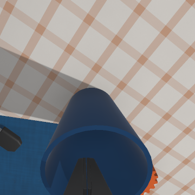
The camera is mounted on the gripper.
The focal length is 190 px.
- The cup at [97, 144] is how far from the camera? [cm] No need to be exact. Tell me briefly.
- 18 centimeters, roughly.
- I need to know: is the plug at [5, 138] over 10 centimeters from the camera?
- yep
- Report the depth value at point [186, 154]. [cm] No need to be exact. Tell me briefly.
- Looks like 23 centimeters.
